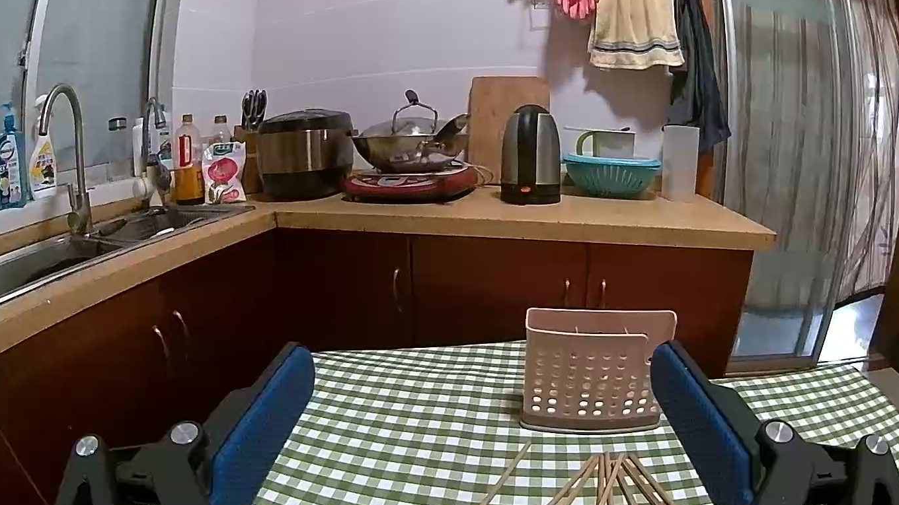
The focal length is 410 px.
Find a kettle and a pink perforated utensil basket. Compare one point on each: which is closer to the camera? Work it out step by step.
Kettle: pixel (531, 163), depth ~ 92.6 cm
Pink perforated utensil basket: pixel (591, 377), depth ~ 43.9 cm
Compare the depths: 43.9 < 92.6
Closer to the camera: pink perforated utensil basket
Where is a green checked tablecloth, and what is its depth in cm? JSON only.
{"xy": [385, 440], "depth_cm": 44.4}
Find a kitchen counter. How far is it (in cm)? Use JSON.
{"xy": [517, 216], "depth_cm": 82.9}
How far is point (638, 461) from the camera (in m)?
0.395
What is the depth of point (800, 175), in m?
1.377
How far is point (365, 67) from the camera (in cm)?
135.8
